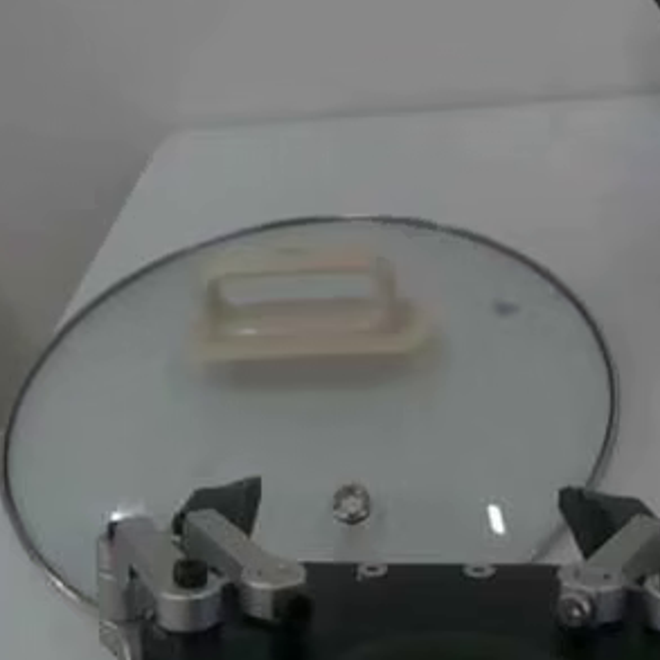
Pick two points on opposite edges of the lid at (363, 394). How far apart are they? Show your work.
Physical span ≈ 27.7 cm
Edges: (9, 427), (610, 372)
Span in pixels = √((610 − 9)² + (427 − 372)²) = 604 px
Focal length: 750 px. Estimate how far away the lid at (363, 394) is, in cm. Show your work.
Depth = focal length × physical span / span in pixels = 750 × 27.7 / 604 = 34.4 cm
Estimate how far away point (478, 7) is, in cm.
55.7
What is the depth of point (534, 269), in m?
0.41
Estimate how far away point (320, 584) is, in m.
0.15
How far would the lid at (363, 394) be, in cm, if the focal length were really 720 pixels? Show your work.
Depth = focal length × physical span / span in pixels = 720 × 27.7 / 604 = 33.0 cm
